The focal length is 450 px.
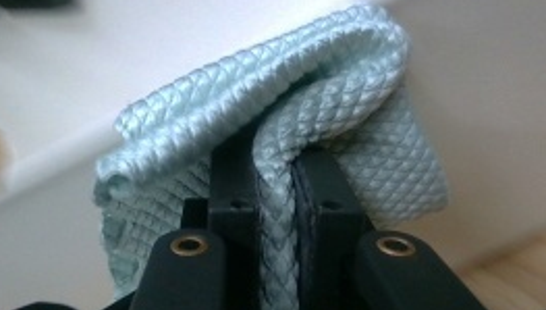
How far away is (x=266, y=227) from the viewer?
0.087m

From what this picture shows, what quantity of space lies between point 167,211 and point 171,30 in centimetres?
20.6

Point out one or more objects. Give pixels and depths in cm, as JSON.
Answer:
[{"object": "waffle-weave cloth", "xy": [322, 102], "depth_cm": 9.5}]

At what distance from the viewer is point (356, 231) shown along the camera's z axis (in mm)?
76

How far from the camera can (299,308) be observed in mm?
82

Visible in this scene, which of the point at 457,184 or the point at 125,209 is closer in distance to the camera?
the point at 125,209

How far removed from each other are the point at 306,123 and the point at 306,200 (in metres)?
0.019

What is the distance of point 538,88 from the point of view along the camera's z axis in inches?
5.68

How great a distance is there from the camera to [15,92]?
10.14 inches

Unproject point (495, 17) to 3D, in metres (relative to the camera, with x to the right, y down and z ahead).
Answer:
(0.047, -0.029, 0.102)

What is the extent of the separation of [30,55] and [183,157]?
215 millimetres

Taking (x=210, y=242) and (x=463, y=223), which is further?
(x=463, y=223)

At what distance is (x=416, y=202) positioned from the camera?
118 mm

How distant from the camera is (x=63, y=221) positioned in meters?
0.102

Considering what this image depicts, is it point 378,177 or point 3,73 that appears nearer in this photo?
point 378,177

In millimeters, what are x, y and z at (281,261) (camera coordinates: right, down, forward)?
(1, 20, 85)

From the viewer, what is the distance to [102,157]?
0.299 ft

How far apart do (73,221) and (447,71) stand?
0.310 feet
